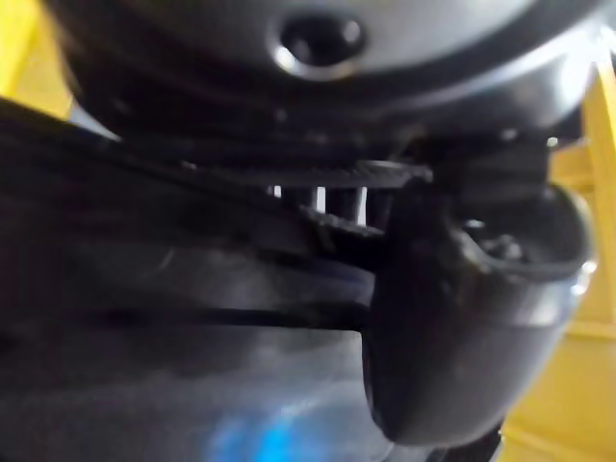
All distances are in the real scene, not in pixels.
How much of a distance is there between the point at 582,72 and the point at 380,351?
0.062 meters

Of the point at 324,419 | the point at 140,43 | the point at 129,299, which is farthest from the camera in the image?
the point at 324,419

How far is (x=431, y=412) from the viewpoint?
0.198 feet

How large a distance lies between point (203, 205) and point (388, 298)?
4.6 cm

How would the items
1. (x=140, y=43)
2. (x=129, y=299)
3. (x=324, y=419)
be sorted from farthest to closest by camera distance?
(x=324, y=419), (x=129, y=299), (x=140, y=43)

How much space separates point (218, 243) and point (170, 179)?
0.017 m

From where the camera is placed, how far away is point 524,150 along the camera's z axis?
0.051 m

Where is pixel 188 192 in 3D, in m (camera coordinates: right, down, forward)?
(-0.029, -0.012, 0.062)

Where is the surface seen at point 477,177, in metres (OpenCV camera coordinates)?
(0.028, -0.012, 0.052)

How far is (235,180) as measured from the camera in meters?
0.066

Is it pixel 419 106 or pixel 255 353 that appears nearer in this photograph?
pixel 419 106

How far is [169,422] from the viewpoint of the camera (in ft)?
0.234

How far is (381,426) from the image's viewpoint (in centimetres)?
7.0

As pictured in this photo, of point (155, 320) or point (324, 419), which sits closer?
point (155, 320)

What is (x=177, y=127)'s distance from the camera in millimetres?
53

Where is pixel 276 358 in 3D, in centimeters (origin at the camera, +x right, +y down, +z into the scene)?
(-1.2, 3.1, 7.9)

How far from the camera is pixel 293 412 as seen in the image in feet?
0.286

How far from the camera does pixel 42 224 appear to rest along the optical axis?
2.10 inches

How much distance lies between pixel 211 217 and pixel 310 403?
0.064 meters

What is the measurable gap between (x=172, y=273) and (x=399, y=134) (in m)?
0.055

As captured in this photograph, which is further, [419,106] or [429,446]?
[429,446]

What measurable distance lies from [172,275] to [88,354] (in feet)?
0.077

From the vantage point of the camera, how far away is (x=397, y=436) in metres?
0.067
